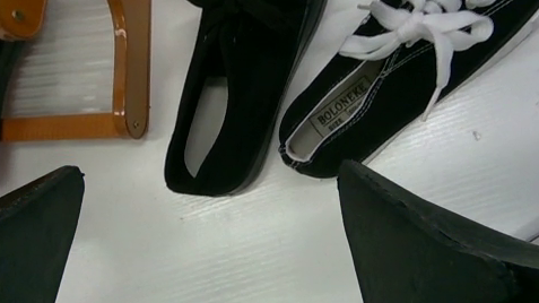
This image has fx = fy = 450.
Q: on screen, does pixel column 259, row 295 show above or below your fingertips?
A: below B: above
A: A
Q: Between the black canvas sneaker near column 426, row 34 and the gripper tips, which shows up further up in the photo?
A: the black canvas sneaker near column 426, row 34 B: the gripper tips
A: A
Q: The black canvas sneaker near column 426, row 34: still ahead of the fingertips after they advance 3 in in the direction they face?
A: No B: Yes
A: B
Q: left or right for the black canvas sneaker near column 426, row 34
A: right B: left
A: A
